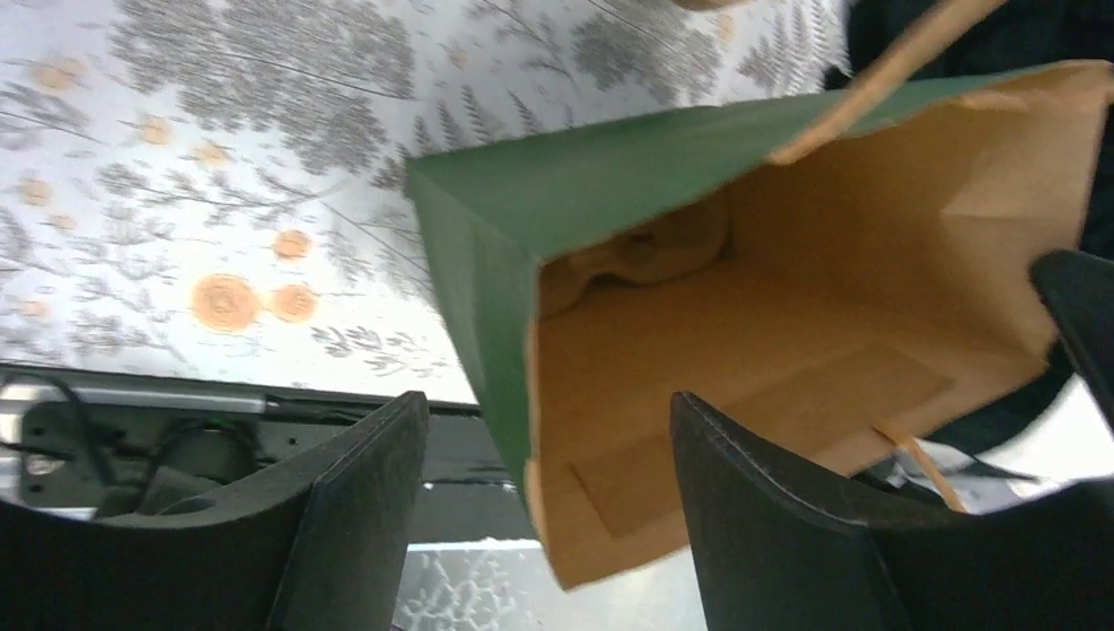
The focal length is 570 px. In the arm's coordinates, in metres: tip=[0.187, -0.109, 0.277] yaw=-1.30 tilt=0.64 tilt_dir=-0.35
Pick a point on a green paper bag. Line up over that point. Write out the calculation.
Green paper bag: at (817, 299)
Going straight down, the gripper lands at: (535, 373)
Error right in the image ≈ 0.195 m
Error up in the image ≈ -0.028 m (measured in the arm's xy plane; from this camera angle, the point appears above the landing spot)
Image right, in the arm's axes = (cos(yaw), sin(yaw)) = (cos(-1.30), sin(-1.30)) = (0.267, -0.964)
Image up, in the arm's axes = (-sin(yaw), cos(yaw)) = (0.964, 0.267)
Move = error right * image right + error up * image up = 0.195 * (0.267, -0.964) + (-0.028) * (0.964, 0.267) = (0.025, -0.195) m
Target = tip + move = (0.187, -0.109) + (0.025, -0.195) = (0.212, -0.304) m
Length of the move = sqrt(0.025^2 + (-0.195)^2) = 0.197 m
Lined up to begin with (within 0.02 m)? 0.197 >= 0.02, so no
